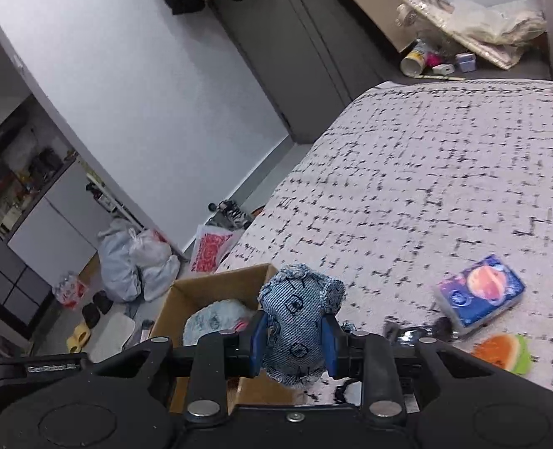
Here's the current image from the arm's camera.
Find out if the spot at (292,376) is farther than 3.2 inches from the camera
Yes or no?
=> yes
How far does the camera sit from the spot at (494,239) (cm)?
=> roughly 25.6 centimetres
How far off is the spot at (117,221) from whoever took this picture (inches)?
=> roughly 56.2 inches
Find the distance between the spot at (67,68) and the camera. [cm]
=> roughly 92.4 centimetres
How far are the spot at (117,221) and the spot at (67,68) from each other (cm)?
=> roughly 79.7 centimetres
